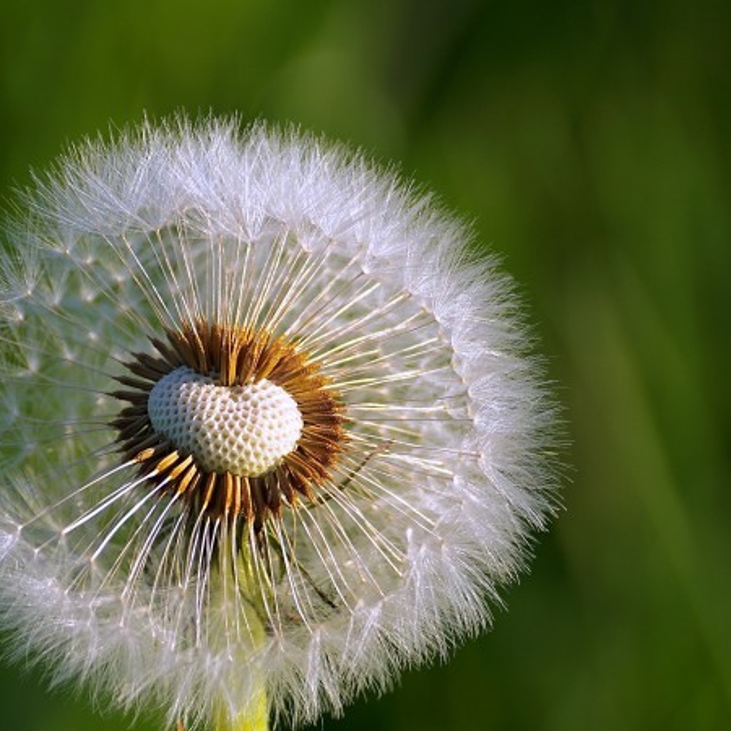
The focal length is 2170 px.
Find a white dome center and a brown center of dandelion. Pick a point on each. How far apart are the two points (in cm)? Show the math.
White dome center: at (226, 421), depth ~ 14.5 cm
Brown center of dandelion: at (229, 421), depth ~ 14.5 cm
Gap in the image plane ~ 0.0 cm
Depth gap = 14.5 - 14.5 = 0.0 cm
Distance = sqrt(gap in the image plane**2 + depth gap**2) = sqrt(0.0**2 + 0.0**2) = 0.0 cm
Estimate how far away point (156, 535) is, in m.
0.151
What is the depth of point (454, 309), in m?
0.166
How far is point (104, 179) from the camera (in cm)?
16.3
